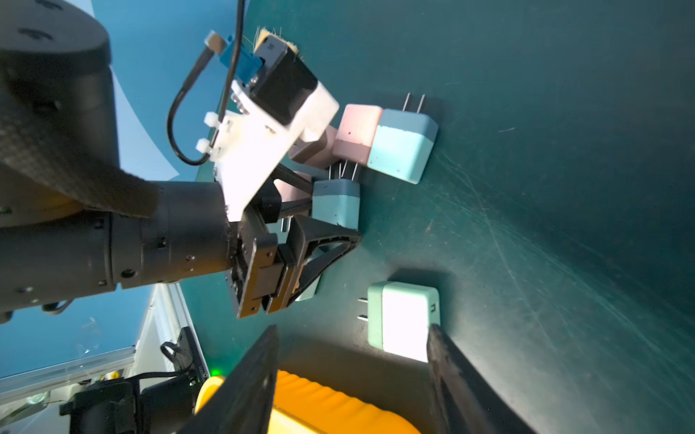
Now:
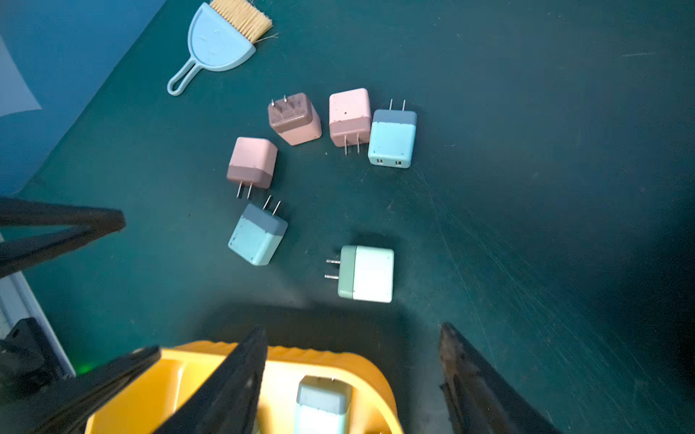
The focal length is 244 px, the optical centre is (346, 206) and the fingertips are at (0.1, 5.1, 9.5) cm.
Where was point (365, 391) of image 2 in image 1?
out of view
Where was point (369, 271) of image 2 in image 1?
[401, 319]
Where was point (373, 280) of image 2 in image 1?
[407, 330]
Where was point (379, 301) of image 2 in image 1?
[415, 359]
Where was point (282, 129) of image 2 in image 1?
[303, 159]
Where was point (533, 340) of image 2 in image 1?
out of view
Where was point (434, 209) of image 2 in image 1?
[490, 228]
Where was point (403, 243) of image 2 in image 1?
[450, 277]
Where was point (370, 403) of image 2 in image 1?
out of view
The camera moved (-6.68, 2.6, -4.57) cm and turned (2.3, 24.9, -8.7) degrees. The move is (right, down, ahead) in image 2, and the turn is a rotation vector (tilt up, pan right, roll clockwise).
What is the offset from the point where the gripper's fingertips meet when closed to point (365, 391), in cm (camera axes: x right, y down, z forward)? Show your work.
Same point in image 1: out of view, so can't triangulate
Estimated depth ≈ 15.0 cm
Right of the camera ≈ 1.2 cm
Down from the camera ≈ 10.6 cm
From the fingertips = (right, down, depth) - fingertips = (1.2, 10.6, 15.0) - (0.1, 5.1, 9.5) = (1.1, 5.5, 5.5) cm
Between the fingers? no
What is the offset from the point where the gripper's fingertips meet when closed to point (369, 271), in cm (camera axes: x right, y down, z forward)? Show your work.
Same point in image 1: (401, 319)
Lens distortion: small
With the camera's turn undone = (401, 319) rotated by (-2.3, -24.9, 8.7) degrees = (274, 332)
Disparity in x = 274 - 369 = -95 px
Pixels from centre = 274 - 346 = -72 px
Depth = (focal length * move right - pixels from centre * move ahead) / disparity = (244 * (-6.68) - (-72) * (-4.57)) / (-95) = (-1629.92 - 329.04) / (-95) = -1958.96 / (-95) = 20.6 cm
Right of the camera ≈ 2.0 cm
Down from the camera ≈ 5.1 cm
From the fingertips = (right, down, depth) - fingertips = (2.0, 5.1, 20.6) - (0.1, 5.1, 9.5) = (1.9, 0.0, 11.1) cm
Between the fingers? no
